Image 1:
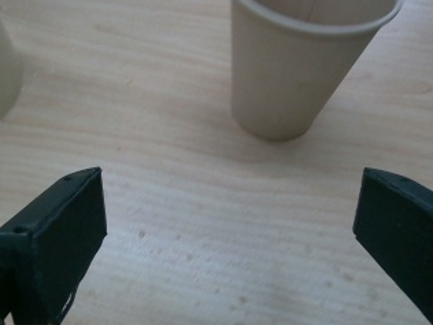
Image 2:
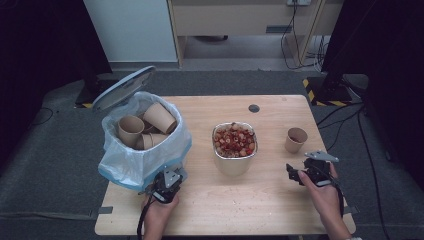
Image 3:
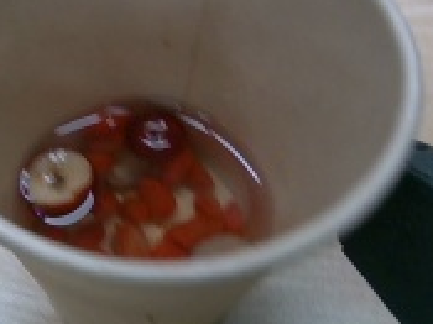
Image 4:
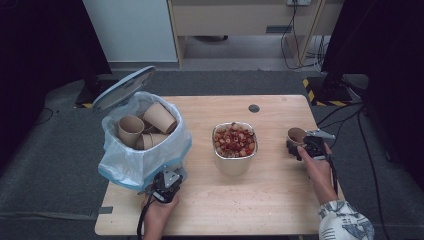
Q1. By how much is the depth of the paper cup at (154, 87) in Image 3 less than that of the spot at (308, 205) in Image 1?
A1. 3.5 cm

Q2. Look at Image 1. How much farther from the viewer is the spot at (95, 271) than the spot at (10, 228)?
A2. 8.0 cm

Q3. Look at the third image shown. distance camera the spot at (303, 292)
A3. 14.7 cm

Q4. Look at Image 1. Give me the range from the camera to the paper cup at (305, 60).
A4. 12.6 cm

